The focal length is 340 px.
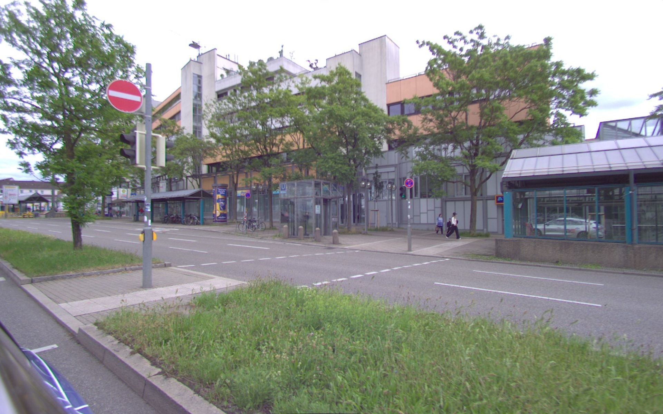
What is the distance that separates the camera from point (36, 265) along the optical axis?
7675 millimetres

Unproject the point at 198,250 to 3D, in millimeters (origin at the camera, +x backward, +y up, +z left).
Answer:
(-14397, -1807, 5358)

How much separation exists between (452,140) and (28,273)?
2384 centimetres

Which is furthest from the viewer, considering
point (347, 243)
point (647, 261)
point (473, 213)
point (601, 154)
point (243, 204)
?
point (243, 204)

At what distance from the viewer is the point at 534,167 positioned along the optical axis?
13.3 meters

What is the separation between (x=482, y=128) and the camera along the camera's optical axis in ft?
81.8

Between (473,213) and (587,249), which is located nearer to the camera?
(587,249)

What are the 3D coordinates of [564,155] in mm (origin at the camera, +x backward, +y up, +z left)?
(-13739, 1940, -9493)

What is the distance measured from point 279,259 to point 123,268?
15.4ft

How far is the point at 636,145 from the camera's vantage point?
12.7 meters

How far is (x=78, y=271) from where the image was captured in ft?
24.7

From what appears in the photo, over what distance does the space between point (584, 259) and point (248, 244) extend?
14.5 metres

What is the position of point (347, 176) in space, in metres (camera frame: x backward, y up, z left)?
(-23.19, 1.92, -1.42)

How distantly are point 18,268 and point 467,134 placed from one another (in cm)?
2211

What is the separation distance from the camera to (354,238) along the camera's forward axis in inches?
853

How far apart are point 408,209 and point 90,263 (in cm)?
2678

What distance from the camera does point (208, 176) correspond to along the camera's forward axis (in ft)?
158

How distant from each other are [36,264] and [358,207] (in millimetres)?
29898

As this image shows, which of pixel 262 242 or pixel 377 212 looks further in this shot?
pixel 377 212

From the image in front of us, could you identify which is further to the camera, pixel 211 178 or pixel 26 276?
pixel 211 178

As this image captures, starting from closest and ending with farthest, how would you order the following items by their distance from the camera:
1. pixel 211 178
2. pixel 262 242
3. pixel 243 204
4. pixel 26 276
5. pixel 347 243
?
1. pixel 26 276
2. pixel 347 243
3. pixel 262 242
4. pixel 243 204
5. pixel 211 178

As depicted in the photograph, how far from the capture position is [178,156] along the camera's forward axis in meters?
39.4

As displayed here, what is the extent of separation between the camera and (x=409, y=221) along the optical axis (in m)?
31.5
